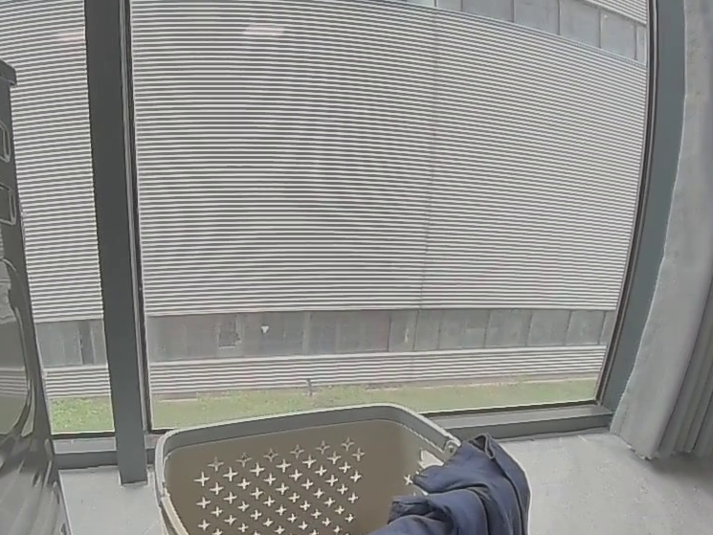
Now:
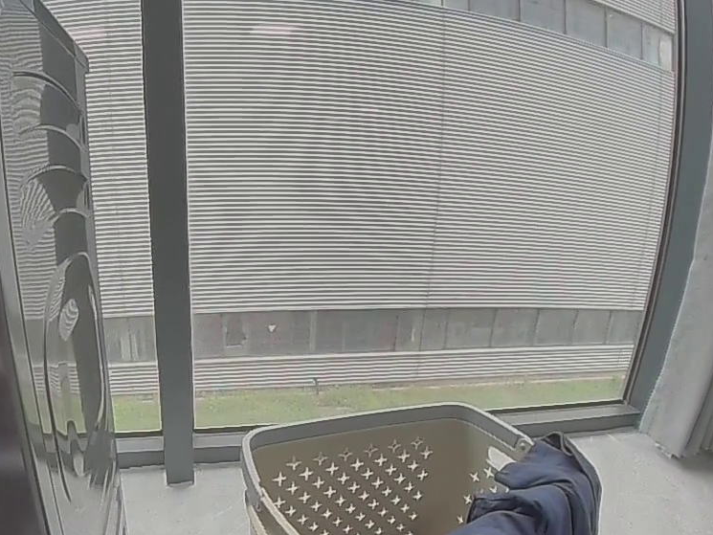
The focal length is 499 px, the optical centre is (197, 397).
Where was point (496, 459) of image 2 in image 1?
[426, 462]
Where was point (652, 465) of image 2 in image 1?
[622, 467]
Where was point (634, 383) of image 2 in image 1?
[607, 383]
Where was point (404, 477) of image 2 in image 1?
[336, 478]
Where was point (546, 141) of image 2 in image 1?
[509, 137]
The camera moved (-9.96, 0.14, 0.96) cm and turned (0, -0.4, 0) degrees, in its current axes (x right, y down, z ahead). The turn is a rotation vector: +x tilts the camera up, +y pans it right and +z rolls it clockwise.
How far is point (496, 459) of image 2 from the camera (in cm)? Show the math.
Match in image 1: (426, 462)
Lens distortion: too large to triangulate
Depth by eye ≈ 63.6 cm
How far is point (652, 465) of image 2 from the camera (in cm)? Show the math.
Match in image 1: (622, 467)
Lens distortion: too large to triangulate
Depth by eye ≈ 108.1 cm
